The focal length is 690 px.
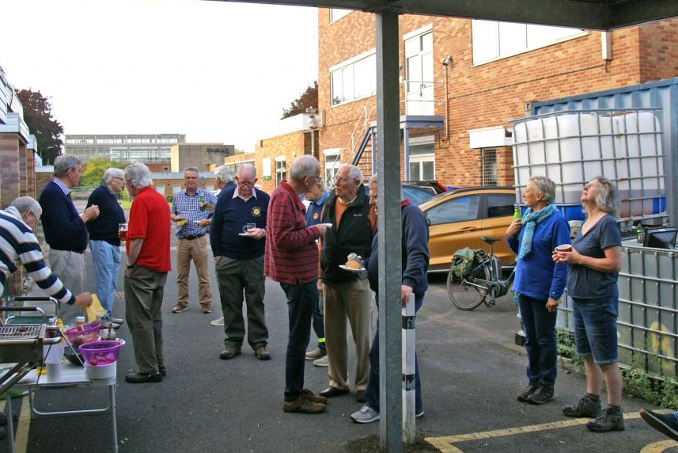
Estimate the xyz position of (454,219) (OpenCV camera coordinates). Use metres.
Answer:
(1.98, -0.12, 11.93)

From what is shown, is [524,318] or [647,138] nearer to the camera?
[524,318]

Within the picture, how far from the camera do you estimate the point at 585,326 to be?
527 cm

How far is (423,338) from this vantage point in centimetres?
830

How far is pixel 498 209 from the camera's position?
12.1 m

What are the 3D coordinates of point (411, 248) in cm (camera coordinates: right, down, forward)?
(54, 16, 518)

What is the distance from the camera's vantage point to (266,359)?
24.0 feet

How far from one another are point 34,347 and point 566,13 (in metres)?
4.31

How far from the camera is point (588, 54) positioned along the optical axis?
46.4 ft

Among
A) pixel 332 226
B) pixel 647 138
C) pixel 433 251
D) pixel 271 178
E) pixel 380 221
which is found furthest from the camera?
pixel 271 178

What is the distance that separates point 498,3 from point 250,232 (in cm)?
354

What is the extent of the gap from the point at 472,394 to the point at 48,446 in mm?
3441

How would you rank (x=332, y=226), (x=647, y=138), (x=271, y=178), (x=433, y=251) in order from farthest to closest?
(x=271, y=178) > (x=433, y=251) > (x=647, y=138) > (x=332, y=226)

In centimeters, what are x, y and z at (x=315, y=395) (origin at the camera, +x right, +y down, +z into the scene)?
(-20, 145, 602)

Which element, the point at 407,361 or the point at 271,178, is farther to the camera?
the point at 271,178

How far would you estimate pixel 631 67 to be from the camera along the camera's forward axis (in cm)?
1318

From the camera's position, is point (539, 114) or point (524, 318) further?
point (539, 114)

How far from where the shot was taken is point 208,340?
27.1 feet

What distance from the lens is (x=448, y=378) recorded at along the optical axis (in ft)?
21.8

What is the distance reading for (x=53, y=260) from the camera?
24.2 feet

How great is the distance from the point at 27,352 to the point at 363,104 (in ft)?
70.7

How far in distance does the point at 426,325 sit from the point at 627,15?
4.89m

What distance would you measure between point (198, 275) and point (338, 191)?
198 inches
